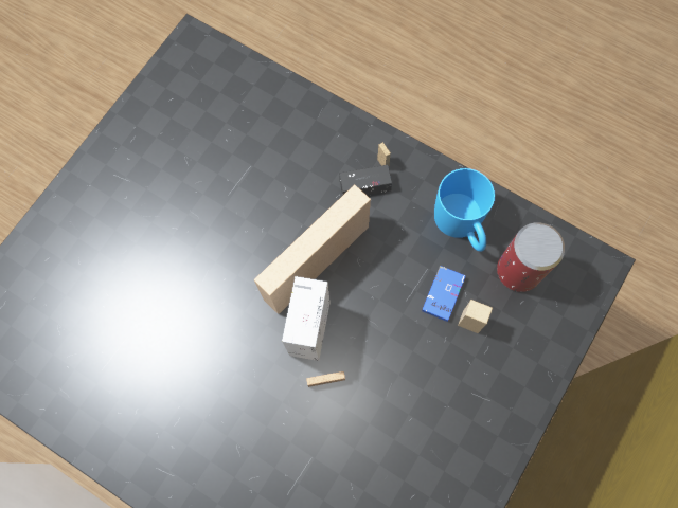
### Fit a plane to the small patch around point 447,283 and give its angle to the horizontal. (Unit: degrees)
0

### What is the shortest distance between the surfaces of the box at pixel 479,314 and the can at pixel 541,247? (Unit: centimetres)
6

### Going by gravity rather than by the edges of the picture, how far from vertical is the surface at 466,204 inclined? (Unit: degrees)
90

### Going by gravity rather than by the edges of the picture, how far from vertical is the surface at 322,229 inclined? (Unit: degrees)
90

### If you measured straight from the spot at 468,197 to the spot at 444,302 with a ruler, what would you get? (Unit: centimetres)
17

